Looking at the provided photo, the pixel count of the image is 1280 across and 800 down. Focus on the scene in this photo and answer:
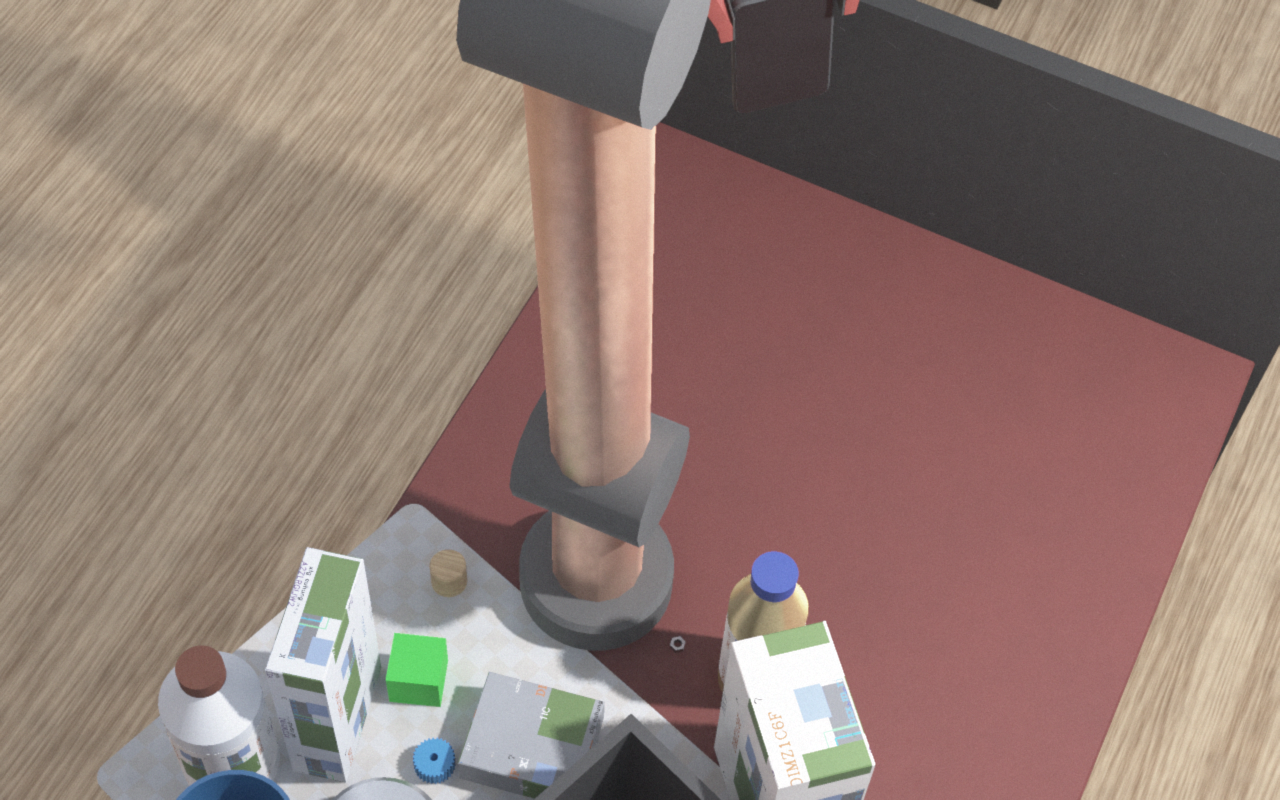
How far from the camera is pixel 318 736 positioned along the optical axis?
1.350 meters

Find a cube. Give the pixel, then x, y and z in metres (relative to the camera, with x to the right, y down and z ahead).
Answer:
[417, 669], at (-0.152, 0.184, 1.418)

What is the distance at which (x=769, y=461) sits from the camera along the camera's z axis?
61.41 inches

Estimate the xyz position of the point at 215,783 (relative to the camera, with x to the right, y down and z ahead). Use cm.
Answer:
(-26.5, 23.9, 129.5)

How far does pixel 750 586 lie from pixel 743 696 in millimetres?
85

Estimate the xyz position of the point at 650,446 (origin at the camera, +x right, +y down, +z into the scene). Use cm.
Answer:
(0.7, 2.9, 131.1)

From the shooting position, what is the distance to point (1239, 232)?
1.518m

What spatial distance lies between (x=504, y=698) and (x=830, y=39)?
1.639 ft

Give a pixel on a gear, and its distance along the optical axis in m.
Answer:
(434, 761), 1.407 m

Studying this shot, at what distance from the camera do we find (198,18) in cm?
288.2

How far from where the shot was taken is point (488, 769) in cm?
138.9

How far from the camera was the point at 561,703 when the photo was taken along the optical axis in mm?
1417

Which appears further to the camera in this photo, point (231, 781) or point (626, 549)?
point (626, 549)

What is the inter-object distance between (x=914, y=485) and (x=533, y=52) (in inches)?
28.13

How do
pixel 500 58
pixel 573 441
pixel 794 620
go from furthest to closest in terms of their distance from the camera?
pixel 794 620 > pixel 573 441 > pixel 500 58

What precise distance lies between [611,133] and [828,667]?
44.0 cm

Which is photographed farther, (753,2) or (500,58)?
(753,2)

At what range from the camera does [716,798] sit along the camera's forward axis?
4.224 feet

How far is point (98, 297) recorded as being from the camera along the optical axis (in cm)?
262.7
